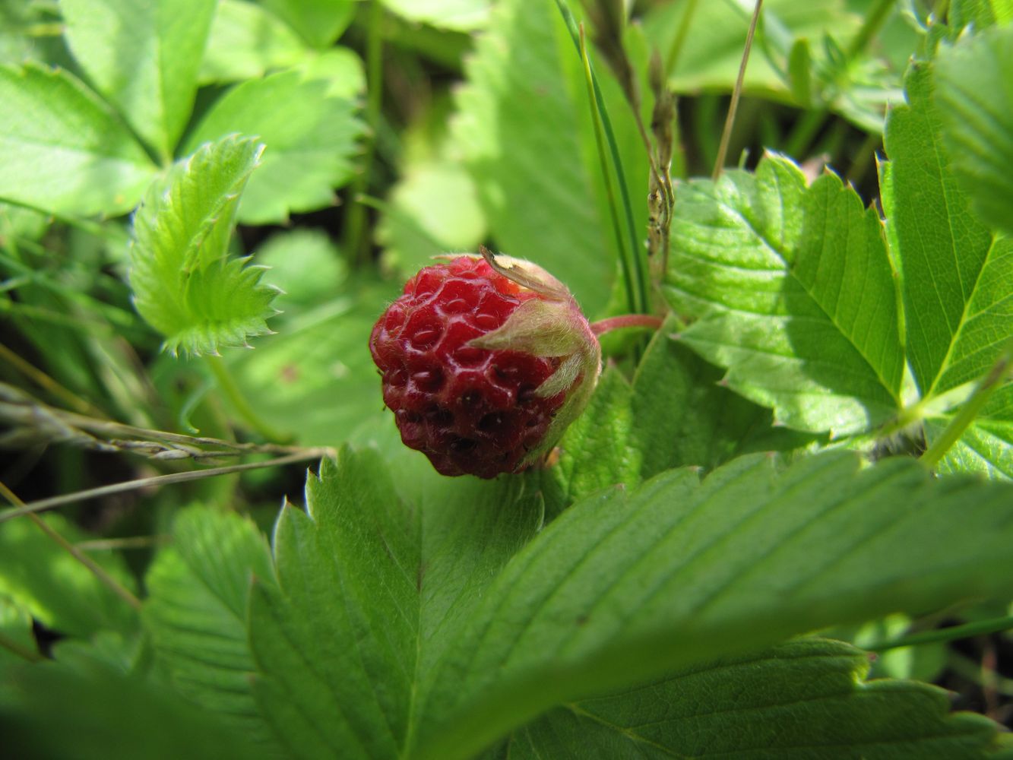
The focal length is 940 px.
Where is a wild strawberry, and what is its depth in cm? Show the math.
Location: (483, 364)
Opposite edges: (441, 471), (526, 263)
Span in pixels = sqrt((526 - 441)^2 + (471 - 263)^2) = 225 px
Physical span: about 1.3 cm
Distance from the camera = focal length * physical span / span in pixels = 940 * 1.3 / 225 = 5.4 cm
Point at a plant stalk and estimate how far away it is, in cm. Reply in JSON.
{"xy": [241, 400], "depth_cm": 7.3}
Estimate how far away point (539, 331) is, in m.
0.051
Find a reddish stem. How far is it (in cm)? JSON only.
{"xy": [626, 322], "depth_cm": 6.0}
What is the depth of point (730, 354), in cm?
5.8
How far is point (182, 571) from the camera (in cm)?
6.6
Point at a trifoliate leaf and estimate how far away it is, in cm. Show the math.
Location: (790, 294)
Opposite edges: (709, 181), (872, 425)
Span in pixels = sqrt((872 - 709)^2 + (425 - 181)^2) = 293 px
Physical span: about 1.8 cm
Distance from the camera = focal length * physical span / span in pixels = 940 * 1.8 / 293 = 5.8 cm
